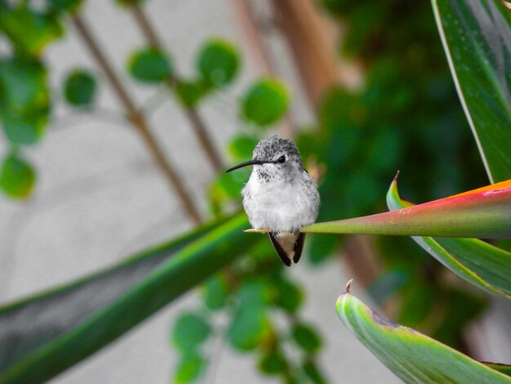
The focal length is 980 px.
[request] Tell me the width of the hummingbird in the real world. (in centimetres) No need to be exact. Just the number.
[reply] 4
[request] I want to know how far the hummingbird is from the camera. (in centimetres) No need to be exact. Just the number.
[reply] 48
